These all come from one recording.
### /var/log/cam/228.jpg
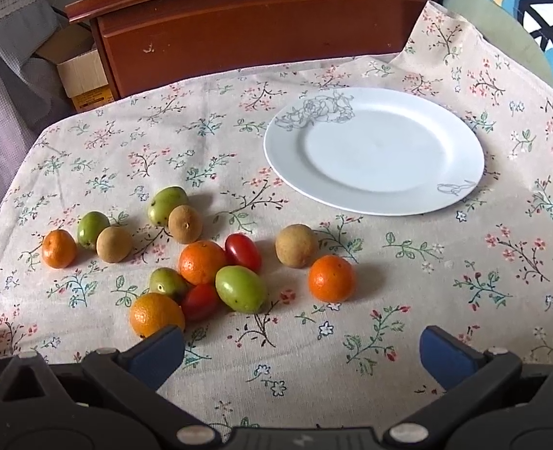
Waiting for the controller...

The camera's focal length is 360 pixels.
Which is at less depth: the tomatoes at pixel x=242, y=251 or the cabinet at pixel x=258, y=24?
the tomatoes
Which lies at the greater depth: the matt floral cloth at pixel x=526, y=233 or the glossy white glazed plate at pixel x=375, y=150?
the glossy white glazed plate
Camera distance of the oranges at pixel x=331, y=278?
21cm
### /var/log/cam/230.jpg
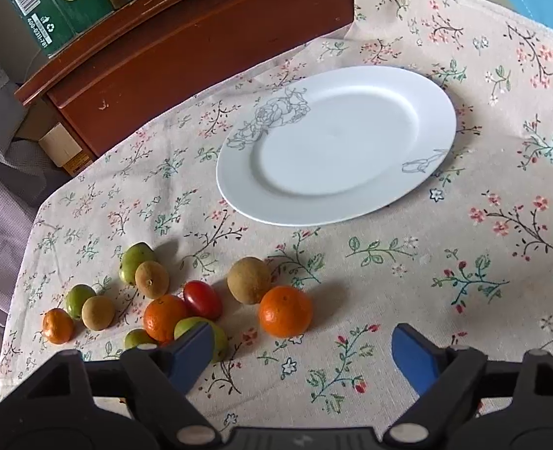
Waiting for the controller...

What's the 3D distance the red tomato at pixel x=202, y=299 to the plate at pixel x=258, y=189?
10cm
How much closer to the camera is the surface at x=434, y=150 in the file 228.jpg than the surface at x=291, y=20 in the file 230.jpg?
8cm
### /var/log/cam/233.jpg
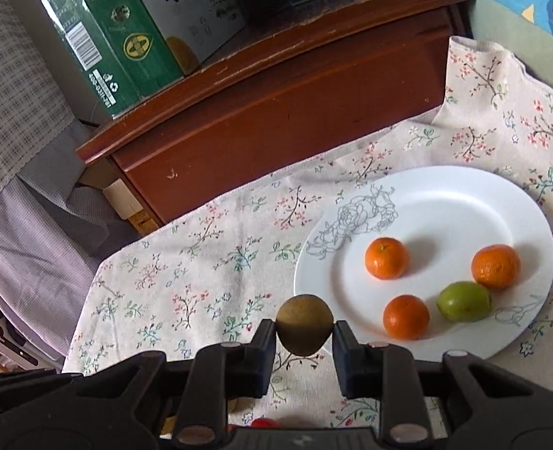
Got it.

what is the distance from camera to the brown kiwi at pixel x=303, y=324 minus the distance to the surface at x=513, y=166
-14cm
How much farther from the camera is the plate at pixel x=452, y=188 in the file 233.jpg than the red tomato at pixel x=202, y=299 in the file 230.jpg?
6cm
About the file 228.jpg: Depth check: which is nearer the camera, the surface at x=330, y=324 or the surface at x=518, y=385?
the surface at x=518, y=385
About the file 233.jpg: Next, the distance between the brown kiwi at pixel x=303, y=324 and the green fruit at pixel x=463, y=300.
12cm
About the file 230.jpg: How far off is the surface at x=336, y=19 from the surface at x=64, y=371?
46cm
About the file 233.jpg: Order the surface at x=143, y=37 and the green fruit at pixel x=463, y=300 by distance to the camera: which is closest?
the green fruit at pixel x=463, y=300
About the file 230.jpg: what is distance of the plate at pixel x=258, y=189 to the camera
29cm
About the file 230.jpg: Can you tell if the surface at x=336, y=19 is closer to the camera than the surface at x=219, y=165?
no
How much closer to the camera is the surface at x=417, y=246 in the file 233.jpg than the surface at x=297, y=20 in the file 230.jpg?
12cm
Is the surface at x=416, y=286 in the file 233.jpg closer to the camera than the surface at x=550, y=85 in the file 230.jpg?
no
